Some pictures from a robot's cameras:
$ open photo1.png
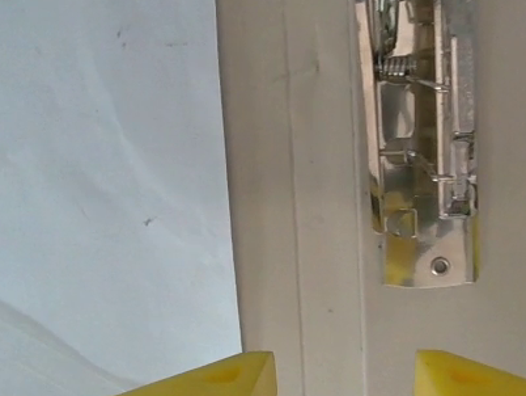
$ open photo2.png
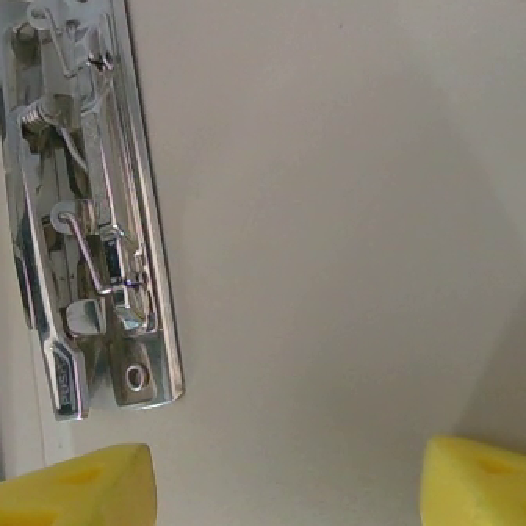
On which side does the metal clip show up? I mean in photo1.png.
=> right
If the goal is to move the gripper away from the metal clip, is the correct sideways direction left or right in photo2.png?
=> right
